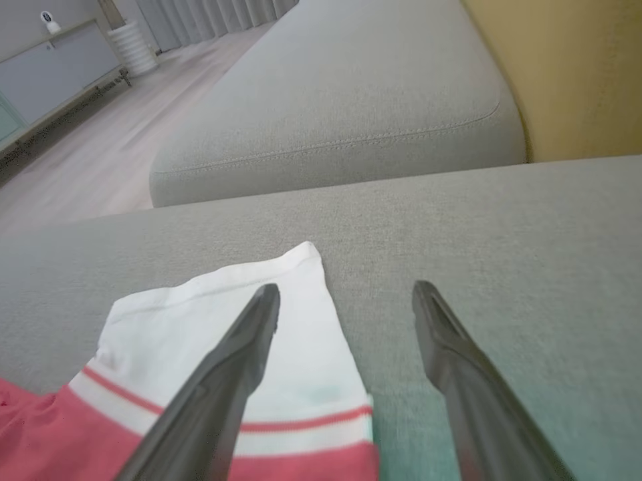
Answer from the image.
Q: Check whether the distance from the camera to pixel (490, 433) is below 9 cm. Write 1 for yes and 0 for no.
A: 1
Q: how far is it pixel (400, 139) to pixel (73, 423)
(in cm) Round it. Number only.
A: 39
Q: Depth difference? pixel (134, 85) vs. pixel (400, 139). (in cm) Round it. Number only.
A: 242
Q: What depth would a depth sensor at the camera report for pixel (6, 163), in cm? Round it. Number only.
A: 218
